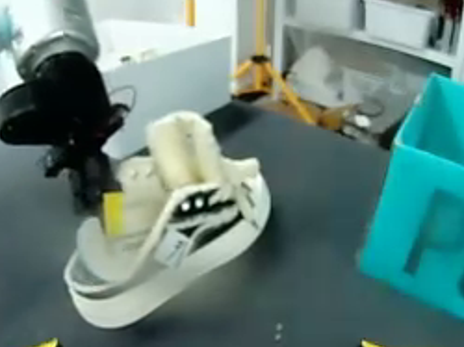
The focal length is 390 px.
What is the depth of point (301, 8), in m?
2.158
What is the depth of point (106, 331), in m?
0.343
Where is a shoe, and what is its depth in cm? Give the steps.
Location: (193, 208)
Edges: (90, 320), (223, 158)
Span in the image = sqrt((223 - 90)**2 + (320 - 158)**2) = 210 px
Real span ~ 19.8 cm
Depth = focal length * real span / span in the image = 390 * 19.8 / 210 = 36.8 cm
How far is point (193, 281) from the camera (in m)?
0.388
